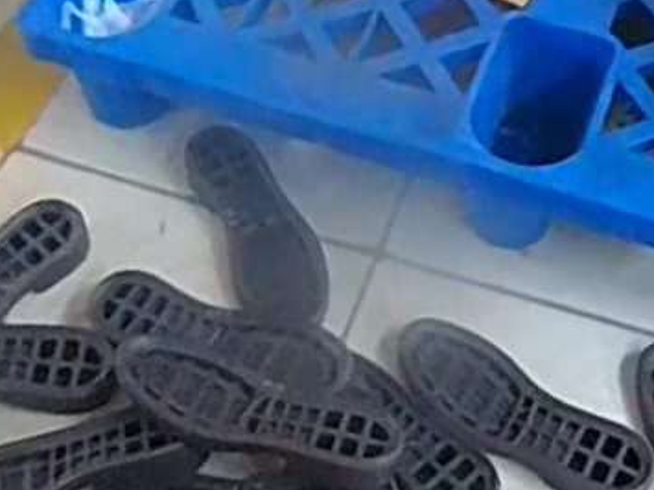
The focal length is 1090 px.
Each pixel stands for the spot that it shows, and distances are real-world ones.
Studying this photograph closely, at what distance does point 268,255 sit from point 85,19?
0.306 m

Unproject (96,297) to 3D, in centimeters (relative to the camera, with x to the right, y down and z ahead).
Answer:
(-21.1, 4.8, 101.5)

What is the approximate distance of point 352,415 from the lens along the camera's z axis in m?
0.902

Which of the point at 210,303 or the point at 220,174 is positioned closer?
the point at 210,303

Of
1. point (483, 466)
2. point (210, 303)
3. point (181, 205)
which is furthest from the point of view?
point (181, 205)

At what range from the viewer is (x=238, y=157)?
1132mm

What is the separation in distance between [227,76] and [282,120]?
7.2 centimetres

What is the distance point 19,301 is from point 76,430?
0.468 feet

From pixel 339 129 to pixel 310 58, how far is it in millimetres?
91

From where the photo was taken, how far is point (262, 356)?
963 mm

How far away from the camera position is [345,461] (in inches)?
33.96

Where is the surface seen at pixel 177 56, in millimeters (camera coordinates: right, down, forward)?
(-143, -181, 1054)

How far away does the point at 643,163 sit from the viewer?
0.974 metres

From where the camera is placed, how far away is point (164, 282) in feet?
3.348

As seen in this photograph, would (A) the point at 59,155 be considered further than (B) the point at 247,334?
Yes

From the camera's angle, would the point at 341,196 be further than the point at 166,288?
Yes

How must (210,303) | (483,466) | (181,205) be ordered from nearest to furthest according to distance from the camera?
1. (483,466)
2. (210,303)
3. (181,205)

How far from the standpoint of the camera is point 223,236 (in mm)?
1084

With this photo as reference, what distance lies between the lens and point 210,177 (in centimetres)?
112.7

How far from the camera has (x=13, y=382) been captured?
0.964m

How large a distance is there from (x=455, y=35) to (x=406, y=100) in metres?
0.096

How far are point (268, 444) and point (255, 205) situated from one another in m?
0.308

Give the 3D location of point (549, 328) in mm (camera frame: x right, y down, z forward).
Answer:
(211, 80, 1022)
